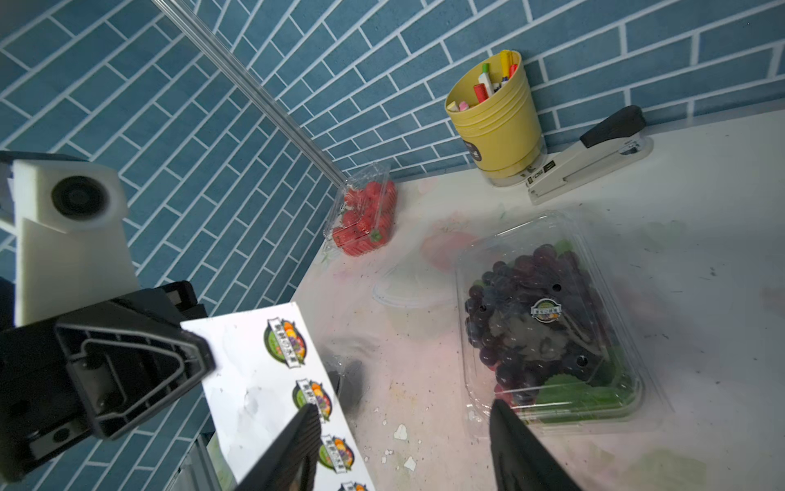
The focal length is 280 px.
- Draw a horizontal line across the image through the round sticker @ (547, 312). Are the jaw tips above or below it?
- Below
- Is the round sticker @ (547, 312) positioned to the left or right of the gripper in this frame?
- Right
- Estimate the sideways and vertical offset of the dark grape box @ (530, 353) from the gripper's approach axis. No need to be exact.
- Right: 12 cm, down: 10 cm
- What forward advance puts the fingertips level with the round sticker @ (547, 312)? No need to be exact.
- 14 cm
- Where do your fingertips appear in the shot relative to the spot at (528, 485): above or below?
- Above
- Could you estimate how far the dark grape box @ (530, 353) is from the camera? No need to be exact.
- 25 cm
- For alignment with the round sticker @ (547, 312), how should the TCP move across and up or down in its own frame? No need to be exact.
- Right: 14 cm, down: 7 cm
